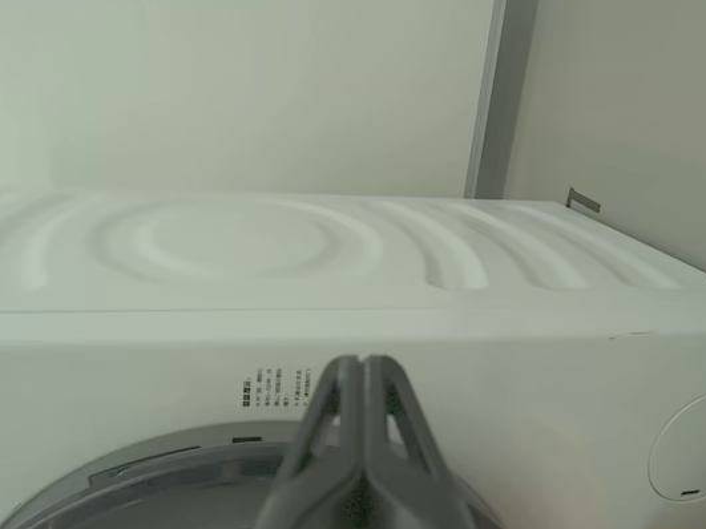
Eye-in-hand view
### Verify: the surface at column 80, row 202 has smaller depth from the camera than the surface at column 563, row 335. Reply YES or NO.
NO

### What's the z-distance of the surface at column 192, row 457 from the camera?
41.1 cm from the camera.

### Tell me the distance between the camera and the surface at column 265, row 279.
The camera is 52.8 cm from the surface at column 265, row 279.

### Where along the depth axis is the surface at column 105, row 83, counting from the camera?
I'd say 91.7 cm.

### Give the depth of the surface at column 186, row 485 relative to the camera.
I'd say 40.1 cm.

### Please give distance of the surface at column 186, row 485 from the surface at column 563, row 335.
Estimated: 27.4 cm.

